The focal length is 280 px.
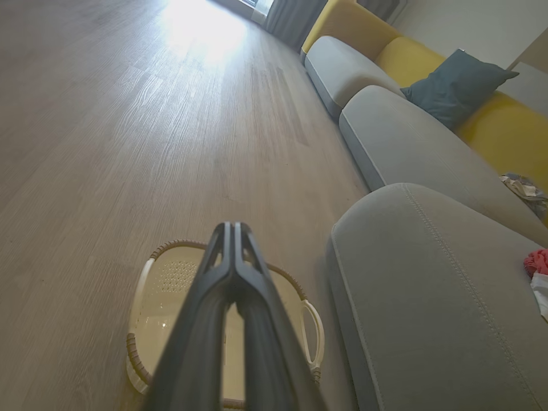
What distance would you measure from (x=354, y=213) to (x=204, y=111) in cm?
74.6

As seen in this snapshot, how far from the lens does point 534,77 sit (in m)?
1.683

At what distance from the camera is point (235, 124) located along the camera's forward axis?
1190 millimetres

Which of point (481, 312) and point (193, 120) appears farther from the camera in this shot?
point (193, 120)

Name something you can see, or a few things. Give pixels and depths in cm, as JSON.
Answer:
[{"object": "basket", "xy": [162, 274], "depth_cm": 46.9}, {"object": "dark blue cushion", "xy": [452, 85], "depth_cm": 169.1}]

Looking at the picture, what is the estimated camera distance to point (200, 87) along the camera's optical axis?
1.260 m

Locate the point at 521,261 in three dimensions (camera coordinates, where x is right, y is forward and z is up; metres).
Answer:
(0.483, 0.590, -0.109)

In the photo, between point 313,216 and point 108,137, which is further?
point 313,216

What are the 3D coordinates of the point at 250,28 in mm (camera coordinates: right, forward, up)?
(-239, 2831, 1848)

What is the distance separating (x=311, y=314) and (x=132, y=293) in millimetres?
329

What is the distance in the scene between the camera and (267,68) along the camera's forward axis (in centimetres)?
206.3

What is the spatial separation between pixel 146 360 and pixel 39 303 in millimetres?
201

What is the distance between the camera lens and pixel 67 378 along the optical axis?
1.223 ft

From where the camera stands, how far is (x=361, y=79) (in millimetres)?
1773

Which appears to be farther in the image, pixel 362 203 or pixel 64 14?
pixel 64 14

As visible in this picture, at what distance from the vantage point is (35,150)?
1.925 ft

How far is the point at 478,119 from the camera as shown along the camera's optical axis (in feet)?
5.347

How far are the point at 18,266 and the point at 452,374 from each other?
2.336ft
